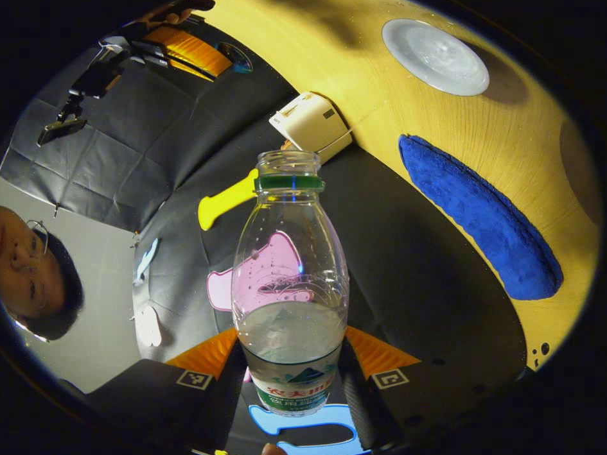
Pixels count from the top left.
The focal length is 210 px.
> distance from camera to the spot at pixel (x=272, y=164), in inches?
3.8 in
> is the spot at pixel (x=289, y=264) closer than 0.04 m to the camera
no
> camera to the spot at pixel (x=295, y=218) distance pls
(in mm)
94 mm
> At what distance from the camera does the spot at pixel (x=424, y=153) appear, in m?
0.264 m
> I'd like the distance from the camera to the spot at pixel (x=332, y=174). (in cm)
53.3 cm
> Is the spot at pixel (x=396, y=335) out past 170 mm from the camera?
yes
